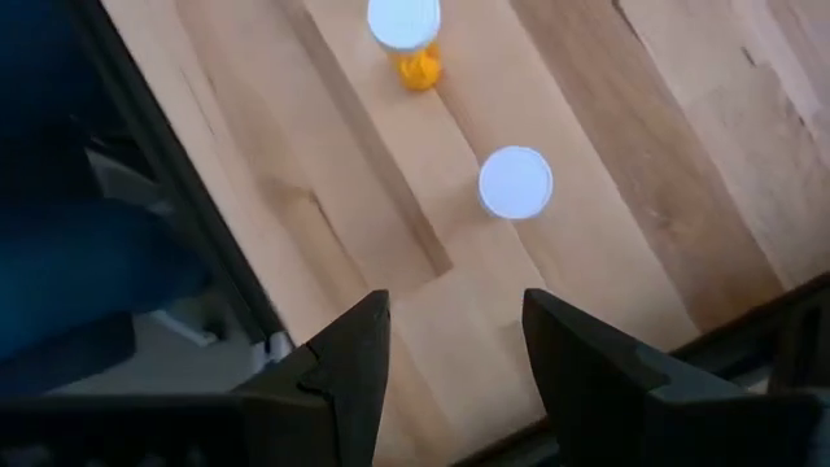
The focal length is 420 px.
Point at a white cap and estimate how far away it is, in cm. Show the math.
Position in the image: (515, 183)
Opposite edges: (479, 182), (553, 182)
Apparent span = 553 - 479 = 74 px
Actual span ≈ 2.5 cm
Depth = focal length · actual span / apparent span = 420 · 2.5 / 74 = 14.2 cm
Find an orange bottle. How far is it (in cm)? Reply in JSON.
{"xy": [405, 33], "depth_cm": 15.0}
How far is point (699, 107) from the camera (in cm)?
20.0
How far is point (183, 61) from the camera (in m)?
0.222
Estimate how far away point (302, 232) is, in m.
0.220
